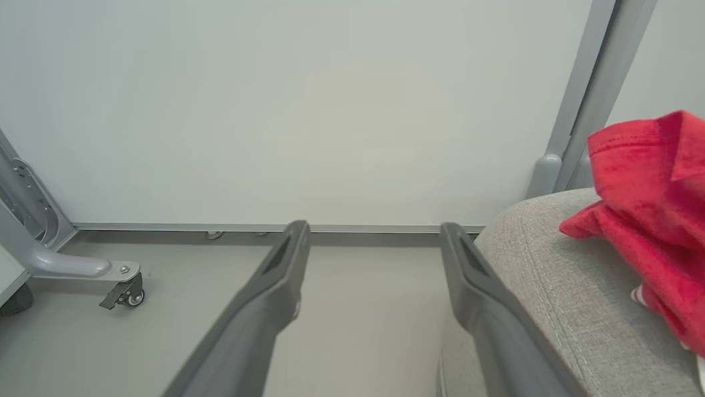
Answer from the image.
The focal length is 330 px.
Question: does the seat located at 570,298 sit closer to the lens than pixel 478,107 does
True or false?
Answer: True

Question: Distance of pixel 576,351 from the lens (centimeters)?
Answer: 17.9 centimeters

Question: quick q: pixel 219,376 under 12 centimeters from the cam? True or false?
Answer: True

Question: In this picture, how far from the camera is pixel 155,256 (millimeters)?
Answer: 721 millimeters

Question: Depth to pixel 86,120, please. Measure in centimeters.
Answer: 55.4 centimeters

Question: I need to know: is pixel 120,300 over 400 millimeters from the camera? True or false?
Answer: True

